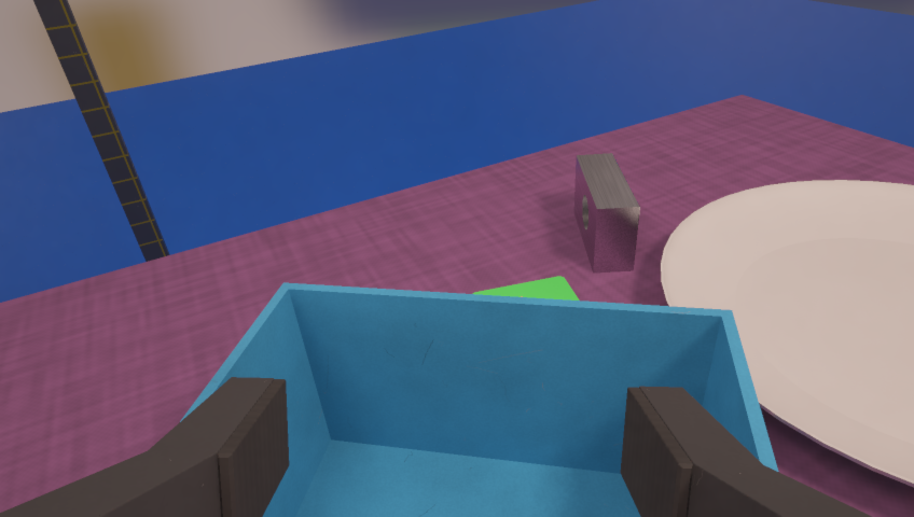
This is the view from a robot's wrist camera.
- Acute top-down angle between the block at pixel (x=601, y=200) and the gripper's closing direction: 90°
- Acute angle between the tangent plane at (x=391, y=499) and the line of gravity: 90°
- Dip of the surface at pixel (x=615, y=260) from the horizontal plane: 90°
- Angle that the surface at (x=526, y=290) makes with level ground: 0°
